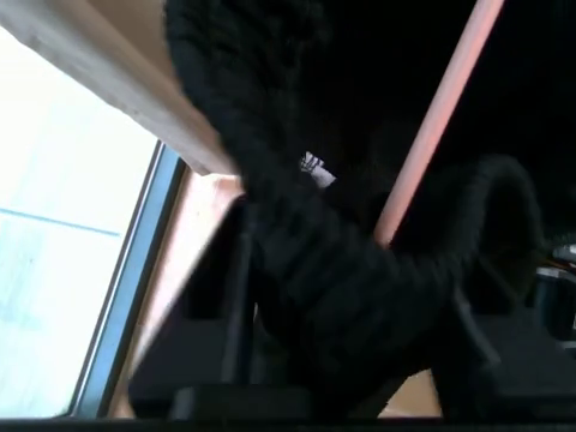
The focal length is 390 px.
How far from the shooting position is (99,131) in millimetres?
1018

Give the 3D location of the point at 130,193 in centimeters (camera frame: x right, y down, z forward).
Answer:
(-45.6, -6.5, 114.3)

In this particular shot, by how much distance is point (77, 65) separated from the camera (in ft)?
1.21

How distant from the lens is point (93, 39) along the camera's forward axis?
0.34m

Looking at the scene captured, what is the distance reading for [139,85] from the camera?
1.344ft

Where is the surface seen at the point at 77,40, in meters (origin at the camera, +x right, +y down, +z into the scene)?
(-0.179, -0.150, 0.337)

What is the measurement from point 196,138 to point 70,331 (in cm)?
85.1

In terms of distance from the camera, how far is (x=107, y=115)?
1.02 metres

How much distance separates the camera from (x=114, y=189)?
112.6 cm

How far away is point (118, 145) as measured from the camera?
1097 mm

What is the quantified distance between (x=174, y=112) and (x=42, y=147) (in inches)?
23.43

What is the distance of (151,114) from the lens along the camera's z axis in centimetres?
45.7

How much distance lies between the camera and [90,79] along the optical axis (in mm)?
393

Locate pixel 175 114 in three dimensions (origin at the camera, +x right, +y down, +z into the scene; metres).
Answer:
(-0.135, -0.121, 0.472)
